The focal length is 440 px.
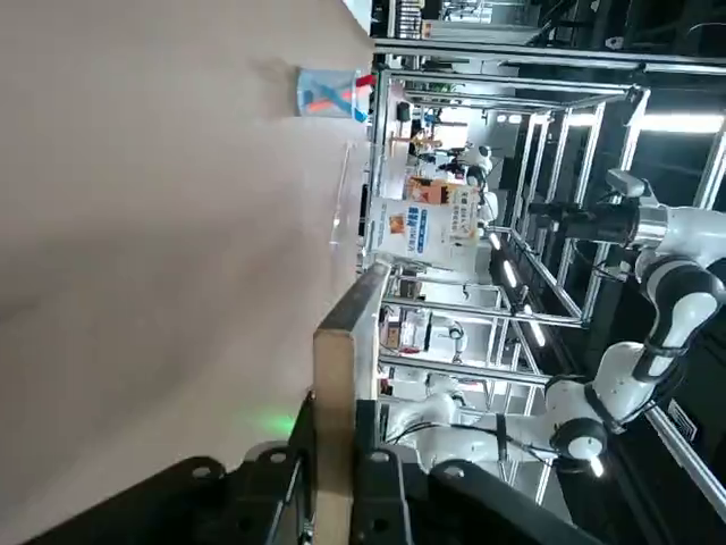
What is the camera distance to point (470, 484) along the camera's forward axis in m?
0.097

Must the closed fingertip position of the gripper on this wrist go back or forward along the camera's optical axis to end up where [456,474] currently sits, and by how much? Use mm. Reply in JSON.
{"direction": "back", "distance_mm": 55}

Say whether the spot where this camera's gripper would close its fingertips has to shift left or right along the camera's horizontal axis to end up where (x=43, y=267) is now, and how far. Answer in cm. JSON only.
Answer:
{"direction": "left", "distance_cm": 20.1}

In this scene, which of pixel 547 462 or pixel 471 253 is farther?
pixel 471 253

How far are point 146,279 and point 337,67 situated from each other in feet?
2.683

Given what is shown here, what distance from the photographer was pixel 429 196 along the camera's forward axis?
4.322 feet

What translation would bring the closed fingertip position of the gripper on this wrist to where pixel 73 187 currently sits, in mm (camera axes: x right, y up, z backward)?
(-193, 113, -144)

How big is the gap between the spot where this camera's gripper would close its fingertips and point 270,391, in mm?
693

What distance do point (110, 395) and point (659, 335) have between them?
822 millimetres

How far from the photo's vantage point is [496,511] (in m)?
0.088

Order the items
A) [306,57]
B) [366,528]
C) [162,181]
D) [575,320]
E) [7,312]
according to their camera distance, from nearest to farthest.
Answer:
1. [366,528]
2. [7,312]
3. [162,181]
4. [306,57]
5. [575,320]

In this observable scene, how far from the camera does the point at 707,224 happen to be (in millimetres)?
730

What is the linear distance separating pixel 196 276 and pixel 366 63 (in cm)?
120.3

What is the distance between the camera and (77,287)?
1.034 ft

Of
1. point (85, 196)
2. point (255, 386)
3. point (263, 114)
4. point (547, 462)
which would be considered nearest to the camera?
point (85, 196)

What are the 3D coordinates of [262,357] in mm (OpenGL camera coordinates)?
(-173, -132, -744)

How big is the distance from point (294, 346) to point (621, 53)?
1.311 meters

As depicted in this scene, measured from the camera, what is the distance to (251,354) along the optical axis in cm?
68.6

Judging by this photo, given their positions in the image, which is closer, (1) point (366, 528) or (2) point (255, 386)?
(1) point (366, 528)

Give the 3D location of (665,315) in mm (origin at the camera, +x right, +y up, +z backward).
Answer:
(506, -61, -736)

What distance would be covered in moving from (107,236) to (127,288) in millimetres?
52

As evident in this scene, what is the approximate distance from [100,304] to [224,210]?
0.223m

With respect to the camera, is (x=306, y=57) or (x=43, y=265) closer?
(x=43, y=265)

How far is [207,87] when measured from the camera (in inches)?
18.11

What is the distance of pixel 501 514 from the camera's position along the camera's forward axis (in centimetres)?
8.7

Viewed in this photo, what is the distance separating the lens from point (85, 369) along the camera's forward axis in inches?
13.07

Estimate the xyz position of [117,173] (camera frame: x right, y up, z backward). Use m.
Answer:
(-0.194, 0.083, -0.343)
